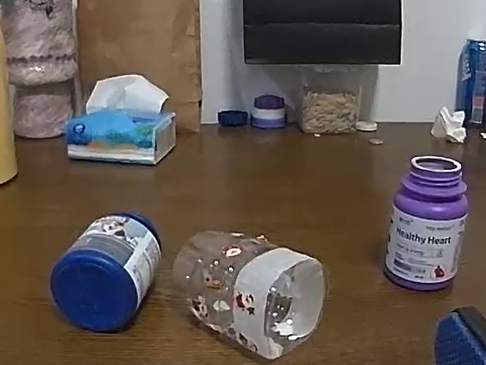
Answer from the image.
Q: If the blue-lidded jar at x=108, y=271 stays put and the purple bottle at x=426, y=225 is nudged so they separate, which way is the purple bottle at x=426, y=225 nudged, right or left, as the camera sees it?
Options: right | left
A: right
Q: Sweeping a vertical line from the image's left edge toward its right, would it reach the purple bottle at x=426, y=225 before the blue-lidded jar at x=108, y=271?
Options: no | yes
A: no
